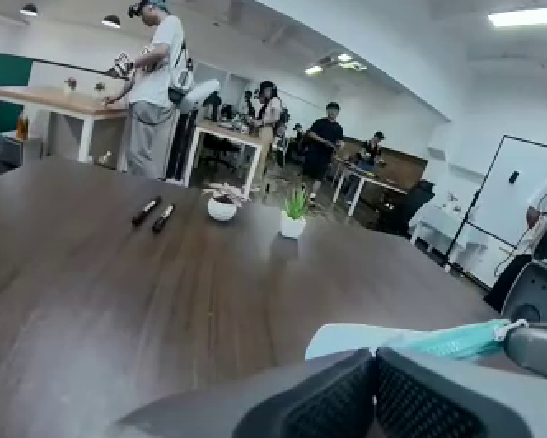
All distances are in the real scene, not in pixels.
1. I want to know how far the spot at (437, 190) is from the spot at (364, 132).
2.56 m.
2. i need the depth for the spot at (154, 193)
0.61 m.
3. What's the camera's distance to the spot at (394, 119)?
4.38 m.
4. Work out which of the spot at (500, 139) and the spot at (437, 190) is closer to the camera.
The spot at (500, 139).
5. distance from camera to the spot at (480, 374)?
0.05 m.
